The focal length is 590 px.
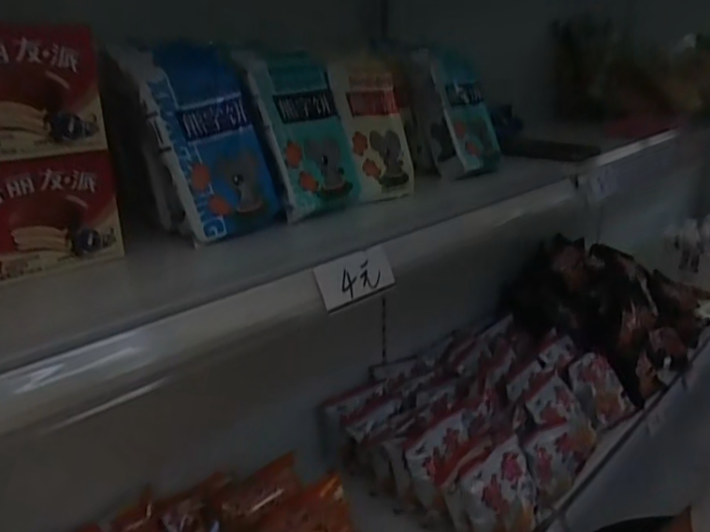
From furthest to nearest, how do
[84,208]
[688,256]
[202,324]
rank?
[688,256] → [84,208] → [202,324]

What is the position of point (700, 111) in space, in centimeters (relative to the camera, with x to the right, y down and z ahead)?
(69.7, -31.1, 119.2)

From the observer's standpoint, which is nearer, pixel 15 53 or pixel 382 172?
pixel 15 53

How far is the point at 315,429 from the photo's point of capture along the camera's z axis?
0.959m

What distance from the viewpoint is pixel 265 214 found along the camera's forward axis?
1.687 ft

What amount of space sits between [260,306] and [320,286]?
53 millimetres

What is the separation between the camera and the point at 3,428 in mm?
303

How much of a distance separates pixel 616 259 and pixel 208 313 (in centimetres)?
122.8

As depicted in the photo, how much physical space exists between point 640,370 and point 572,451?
0.366 m

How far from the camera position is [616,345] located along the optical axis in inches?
47.95

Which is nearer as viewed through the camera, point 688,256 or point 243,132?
point 243,132

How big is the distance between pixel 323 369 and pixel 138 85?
71.2cm

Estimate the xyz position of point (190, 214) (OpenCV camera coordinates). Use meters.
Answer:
(-0.135, -0.042, 0.481)

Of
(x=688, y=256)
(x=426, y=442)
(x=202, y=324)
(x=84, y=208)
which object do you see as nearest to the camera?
(x=202, y=324)

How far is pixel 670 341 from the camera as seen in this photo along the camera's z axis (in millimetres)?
1367

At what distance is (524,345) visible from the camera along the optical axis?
46.07 inches

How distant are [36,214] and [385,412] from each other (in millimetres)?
673

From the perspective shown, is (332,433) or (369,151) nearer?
(369,151)

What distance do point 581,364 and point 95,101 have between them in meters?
0.992

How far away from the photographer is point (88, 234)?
452mm

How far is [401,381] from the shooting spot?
1.038 metres

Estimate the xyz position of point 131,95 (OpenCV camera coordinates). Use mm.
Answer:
(-183, -139, 482)

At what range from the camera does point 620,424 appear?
1.094m
